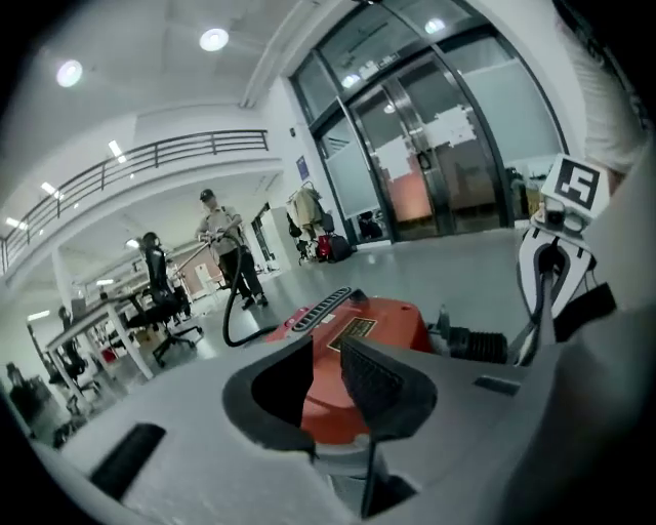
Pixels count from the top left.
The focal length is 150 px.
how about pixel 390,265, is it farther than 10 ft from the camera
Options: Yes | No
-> No
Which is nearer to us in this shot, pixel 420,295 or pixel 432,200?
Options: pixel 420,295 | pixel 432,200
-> pixel 420,295
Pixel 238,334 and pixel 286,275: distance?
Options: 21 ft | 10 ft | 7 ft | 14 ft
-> 7 ft
